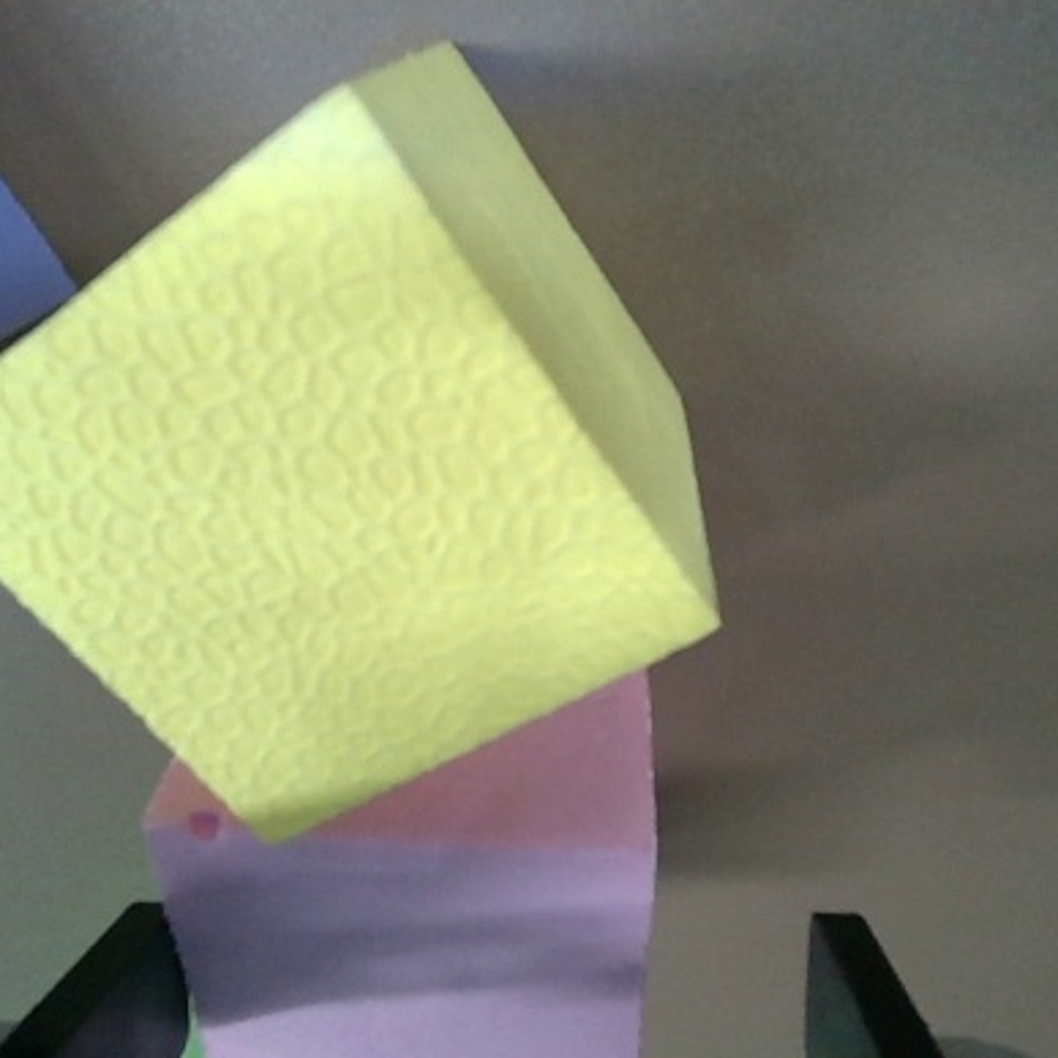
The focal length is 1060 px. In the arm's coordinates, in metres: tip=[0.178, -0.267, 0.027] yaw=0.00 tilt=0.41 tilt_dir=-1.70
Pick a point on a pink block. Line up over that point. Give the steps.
Pink block: pixel (424, 947)
Going straight down, the gripper lands at: (498, 964)
Gap right in the image ≈ -0.007 m
Gap up in the image ≈ 0.026 m
Image right, in the arm's axes = (cos(yaw), sin(yaw)) = (cos(0.00), sin(0.00)) = (1.000, 0.000)
Image up, in the arm's axes = (-sin(yaw), cos(yaw)) = (0.000, 1.000)
Move = gap right × image right + gap up × image up = -0.007 × (1.000, 0.000) + 0.026 × (0.000, 1.000) = (-0.007, 0.026) m
Goal = tip + move = (0.178, -0.267) + (-0.007, 0.026) = (0.171, -0.241) m
Length of the move = √((-0.007)² + 0.026²) = 0.027 m
Lined up before the move (within 0.02 m)? 0.027 ≥ 0.02, so no
